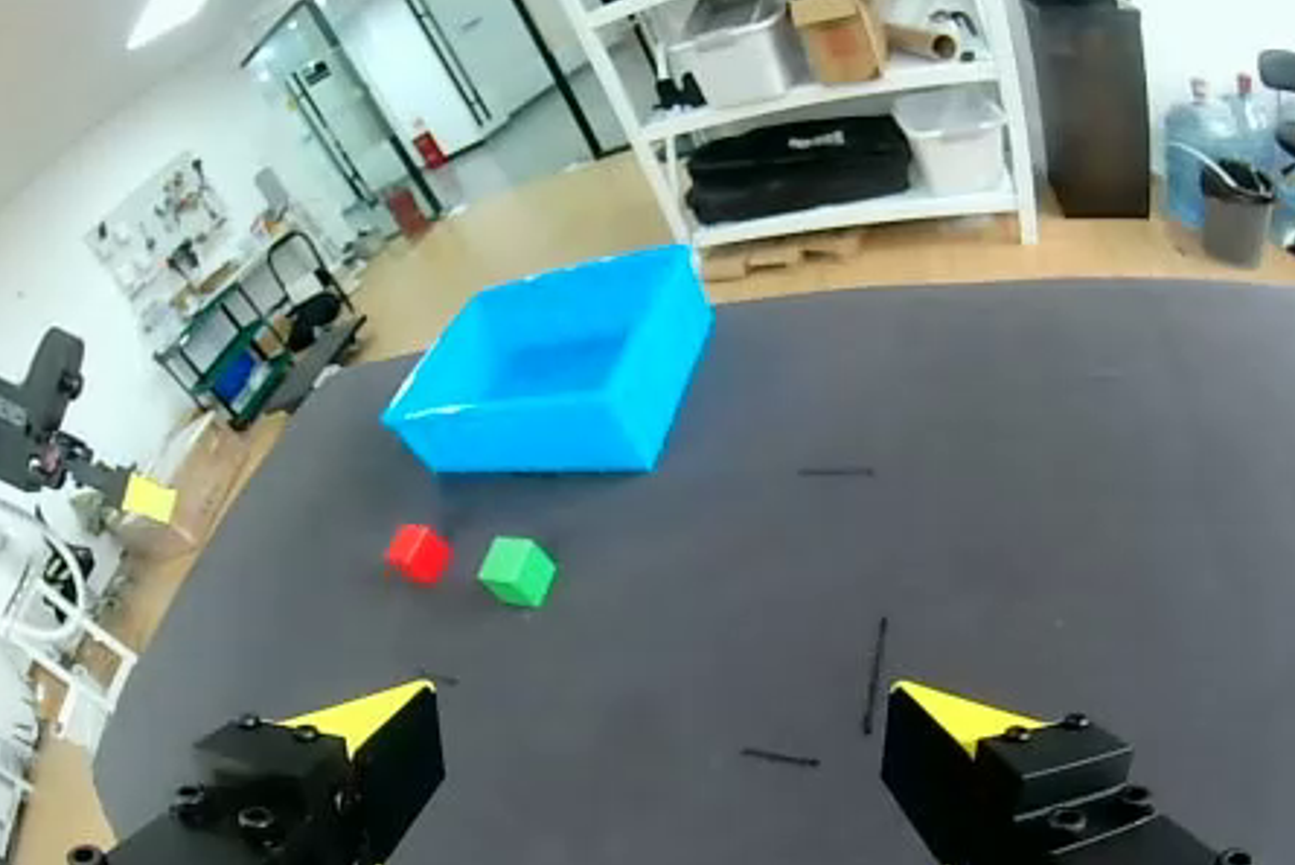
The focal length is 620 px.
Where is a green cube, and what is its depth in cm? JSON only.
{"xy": [513, 575], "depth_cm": 34.8}
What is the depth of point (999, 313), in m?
0.375
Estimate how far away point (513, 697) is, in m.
0.326
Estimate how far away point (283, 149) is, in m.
3.340
